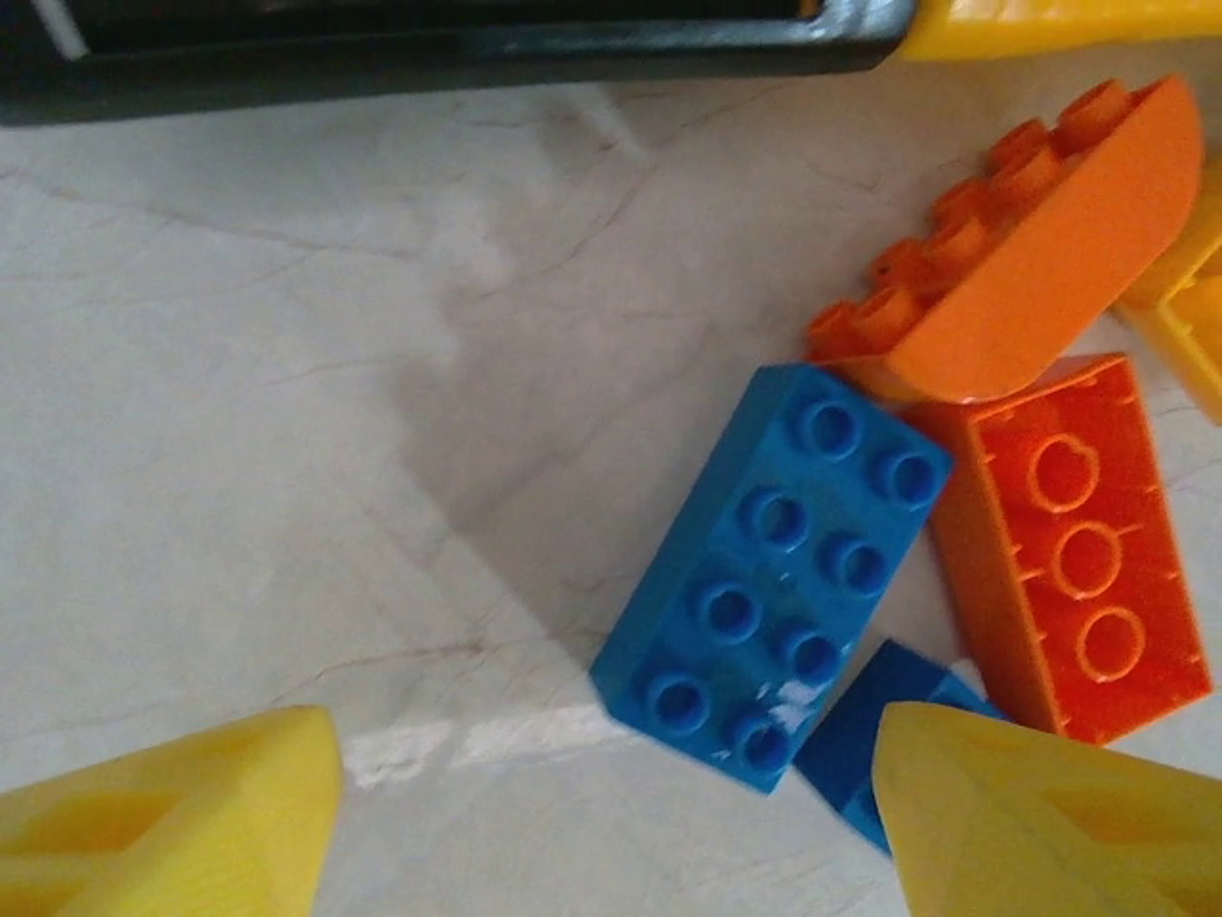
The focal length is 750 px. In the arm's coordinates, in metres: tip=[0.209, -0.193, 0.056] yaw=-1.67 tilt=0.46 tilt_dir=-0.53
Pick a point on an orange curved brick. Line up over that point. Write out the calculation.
Orange curved brick: pixel (1022, 239)
Going straight down, the gripper lands at: (556, 651)
Offset right in the picture ~ 0.064 m
Offset up in the picture ~ 0.066 m
Picture right, in the arm's axes = (cos(yaw), sin(yaw)) = (cos(-1.67), sin(-1.67)) = (-0.099, -0.995)
Picture up, in the arm's axes = (-sin(yaw), cos(yaw)) = (0.995, -0.099)
Move = offset right * picture right + offset up * picture up = 0.064 * (-0.099, -0.995) + 0.066 * (0.995, -0.099) = (0.059, -0.070) m
Goal = tip + move = (0.209, -0.193) + (0.059, -0.070) = (0.268, -0.263) m
Length of the move = sqrt(0.059**2 + (-0.070)**2) = 0.092 m
Already lined up (within 0.02 m)? 0.092 >= 0.02, so no
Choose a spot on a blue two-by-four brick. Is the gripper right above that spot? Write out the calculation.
Blue two-by-four brick: pixel (772, 575)
Going straight down, the gripper lands at: (556, 651)
Offset right in the picture ~ 0.032 m
Offset up in the picture ~ 0.016 m
Picture right, in the arm's axes = (cos(yaw), sin(yaw)) = (cos(-1.67), sin(-1.67)) = (-0.099, -0.995)
Picture up, in the arm's axes = (-sin(yaw), cos(yaw)) = (0.995, -0.099)
Move = offset right * picture right + offset up * picture up = 0.032 * (-0.099, -0.995) + 0.016 * (0.995, -0.099) = (0.013, -0.033) m
Goal = tip + move = (0.209, -0.193) + (0.013, -0.033) = (0.222, -0.226) m
Length of the move = sqrt(0.013**2 + (-0.033)**2) = 0.035 m
Lined up (within 0.02 m)? 0.035 >= 0.02, so no
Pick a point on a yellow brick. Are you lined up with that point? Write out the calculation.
Yellow brick: pixel (1188, 306)
Going straight down, the gripper lands at: (556, 651)
Offset right in the picture ~ 0.106 m
Offset up in the picture ~ 0.060 m
Picture right, in the arm's axes = (cos(yaw), sin(yaw)) = (cos(-1.67), sin(-1.67)) = (-0.099, -0.995)
Picture up, in the arm's axes = (-sin(yaw), cos(yaw)) = (0.995, -0.099)
Move = offset right * picture right + offset up * picture up = 0.106 * (-0.099, -0.995) + 0.060 * (0.995, -0.099) = (0.049, -0.111) m
Goal = tip + move = (0.209, -0.193) + (0.049, -0.111) = (0.258, -0.304) m
Length of the move = sqrt(0.049**2 + (-0.111)**2) = 0.121 m
Lined up (within 0.02 m)? 0.121 >= 0.02, so no
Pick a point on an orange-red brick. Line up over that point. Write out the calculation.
Orange-red brick: pixel (1070, 545)
Going straight down, the gripper lands at: (556, 651)
Offset right in the picture ~ 0.088 m
Offset up in the picture ~ 0.019 m
Picture right, in the arm's axes = (cos(yaw), sin(yaw)) = (cos(-1.67), sin(-1.67)) = (-0.099, -0.995)
Picture up, in the arm's axes = (-sin(yaw), cos(yaw)) = (0.995, -0.099)
Move = offset right * picture right + offset up * picture up = 0.088 * (-0.099, -0.995) + 0.019 * (0.995, -0.099) = (0.010, -0.089) m
Goal = tip + move = (0.209, -0.193) + (0.010, -0.089) = (0.219, -0.282) m
Length of the move = sqrt(0.010**2 + (-0.089)**2) = 0.090 m
Already lined up (within 0.02 m)? 0.090 >= 0.02, so no
